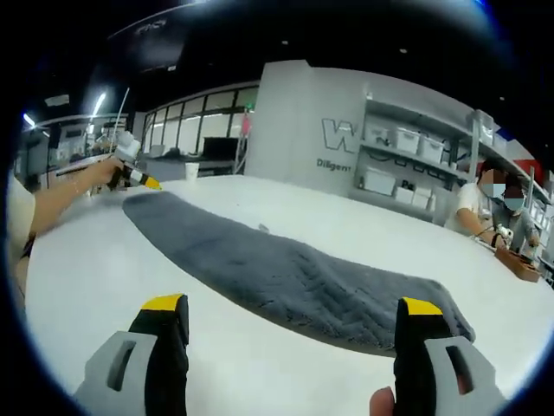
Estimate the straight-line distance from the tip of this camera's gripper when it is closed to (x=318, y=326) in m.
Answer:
0.065

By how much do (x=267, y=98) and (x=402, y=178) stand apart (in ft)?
7.769

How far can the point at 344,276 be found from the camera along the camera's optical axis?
0.786 feet

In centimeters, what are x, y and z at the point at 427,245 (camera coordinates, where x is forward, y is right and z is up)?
(45.0, 44.3, -9.4)

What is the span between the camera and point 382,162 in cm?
223.4

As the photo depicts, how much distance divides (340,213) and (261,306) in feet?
1.699

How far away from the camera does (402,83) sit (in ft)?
5.872

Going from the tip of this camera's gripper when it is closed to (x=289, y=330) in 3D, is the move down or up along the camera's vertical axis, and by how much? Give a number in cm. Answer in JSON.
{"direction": "down", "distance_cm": 5.8}

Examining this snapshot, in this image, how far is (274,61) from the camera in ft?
7.449

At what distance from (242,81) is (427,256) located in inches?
162.98

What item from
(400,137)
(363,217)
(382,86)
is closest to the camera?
(363,217)

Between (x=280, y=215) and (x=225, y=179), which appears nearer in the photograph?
(x=280, y=215)

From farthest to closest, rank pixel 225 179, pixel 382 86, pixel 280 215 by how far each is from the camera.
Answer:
pixel 382 86
pixel 225 179
pixel 280 215

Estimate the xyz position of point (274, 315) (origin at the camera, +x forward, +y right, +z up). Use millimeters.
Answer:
(168, -12, -102)

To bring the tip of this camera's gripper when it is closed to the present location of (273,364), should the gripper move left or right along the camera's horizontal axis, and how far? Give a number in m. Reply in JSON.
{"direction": "left", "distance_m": 0.022}

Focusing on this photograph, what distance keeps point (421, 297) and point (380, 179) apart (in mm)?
2101

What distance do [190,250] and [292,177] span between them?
8.537 ft

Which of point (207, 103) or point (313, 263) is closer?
point (313, 263)

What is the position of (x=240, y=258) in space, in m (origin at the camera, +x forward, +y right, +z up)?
(0.253, -0.067, -0.061)

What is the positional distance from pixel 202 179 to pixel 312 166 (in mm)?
2037

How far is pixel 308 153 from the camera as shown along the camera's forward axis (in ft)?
8.540

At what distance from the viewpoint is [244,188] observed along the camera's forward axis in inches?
31.50

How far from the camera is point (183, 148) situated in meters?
4.103

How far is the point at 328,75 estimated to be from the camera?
7.169 feet

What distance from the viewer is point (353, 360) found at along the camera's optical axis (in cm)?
12.3

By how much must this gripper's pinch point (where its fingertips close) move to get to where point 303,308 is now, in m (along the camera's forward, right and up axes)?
(0.052, 0.007, -0.044)

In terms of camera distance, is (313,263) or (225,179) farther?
(225,179)
